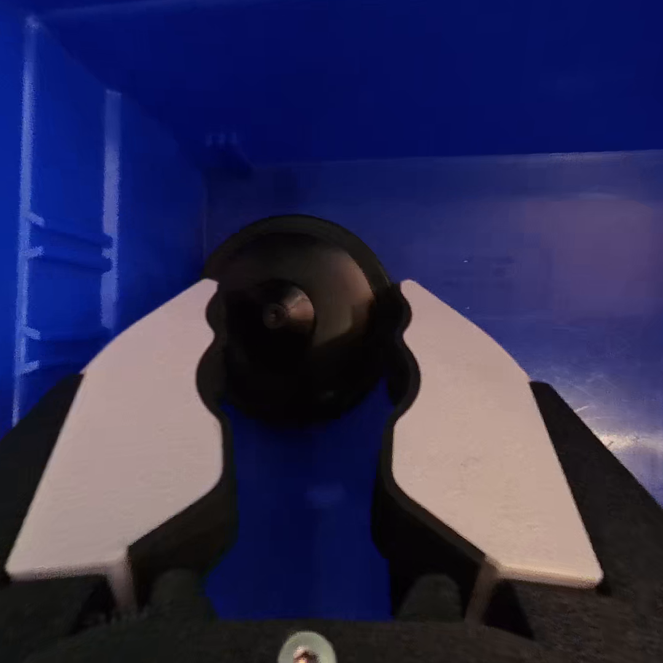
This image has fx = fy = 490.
Between the point at (91, 145) and the point at (324, 587), how far is it? Answer in a sentence. -> Taking depth into account, the point at (324, 587) and the point at (91, 145) are 15.0 cm apart.
Which one is closer to the lens, the point at (256, 597) or the point at (1, 526), in this image? Answer in a sentence. -> Of the point at (256, 597) and the point at (1, 526), the shallower in depth is the point at (1, 526).
Could you estimate how far the point at (373, 286) is from the camera? Answer in a sentence. -> The camera's distance to the point at (373, 286) comes out to 14.3 cm.
What depth does the camera see the point at (118, 210) at? Answer in a sentence. -> The distance from the camera to the point at (118, 210) is 12.3 cm.
